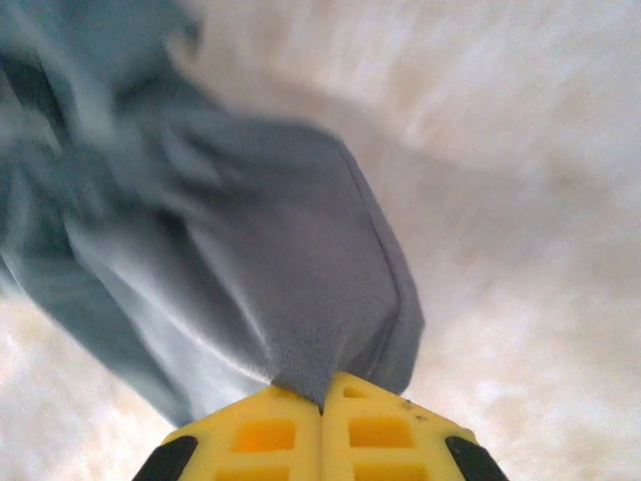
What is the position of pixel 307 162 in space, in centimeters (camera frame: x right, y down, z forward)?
(-0.9, -6.0, 29.1)

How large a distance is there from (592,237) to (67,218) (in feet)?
1.231

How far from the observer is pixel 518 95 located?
0.911 feet

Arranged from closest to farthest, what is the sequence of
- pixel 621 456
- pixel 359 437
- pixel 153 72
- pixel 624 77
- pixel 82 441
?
pixel 359 437 → pixel 621 456 → pixel 624 77 → pixel 82 441 → pixel 153 72

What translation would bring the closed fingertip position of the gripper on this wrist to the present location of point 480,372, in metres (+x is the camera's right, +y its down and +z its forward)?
(0.097, 0.043, 0.147)

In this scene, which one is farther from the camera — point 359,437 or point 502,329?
point 502,329

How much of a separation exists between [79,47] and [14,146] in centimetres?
10.0

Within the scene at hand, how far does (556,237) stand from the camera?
0.250m

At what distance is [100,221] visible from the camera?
29.3 cm

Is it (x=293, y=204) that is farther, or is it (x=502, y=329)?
(x=293, y=204)

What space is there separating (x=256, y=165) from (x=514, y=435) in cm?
24.3

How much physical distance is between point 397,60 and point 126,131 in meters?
0.223

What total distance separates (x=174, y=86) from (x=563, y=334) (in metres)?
0.345

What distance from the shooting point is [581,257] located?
24.4cm

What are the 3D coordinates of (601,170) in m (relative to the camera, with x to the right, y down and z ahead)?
(0.183, -0.048, 0.254)

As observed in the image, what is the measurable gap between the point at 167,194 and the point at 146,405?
0.153 meters

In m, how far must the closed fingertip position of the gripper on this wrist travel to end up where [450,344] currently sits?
0.177

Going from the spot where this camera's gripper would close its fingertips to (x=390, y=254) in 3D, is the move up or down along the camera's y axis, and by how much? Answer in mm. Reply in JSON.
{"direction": "up", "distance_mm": 29}

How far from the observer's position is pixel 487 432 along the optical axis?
232 millimetres

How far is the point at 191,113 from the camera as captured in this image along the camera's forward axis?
1.034 feet

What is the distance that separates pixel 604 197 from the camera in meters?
0.249

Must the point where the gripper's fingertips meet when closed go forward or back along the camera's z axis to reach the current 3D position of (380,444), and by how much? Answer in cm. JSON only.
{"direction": "back", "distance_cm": 2.1}

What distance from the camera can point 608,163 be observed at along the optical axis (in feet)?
0.832

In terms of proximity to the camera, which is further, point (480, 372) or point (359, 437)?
point (480, 372)

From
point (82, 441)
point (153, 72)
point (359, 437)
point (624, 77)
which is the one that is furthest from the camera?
point (153, 72)

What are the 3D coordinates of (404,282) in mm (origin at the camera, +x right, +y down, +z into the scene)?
(54, 24, 255)

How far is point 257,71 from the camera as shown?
33.2 cm
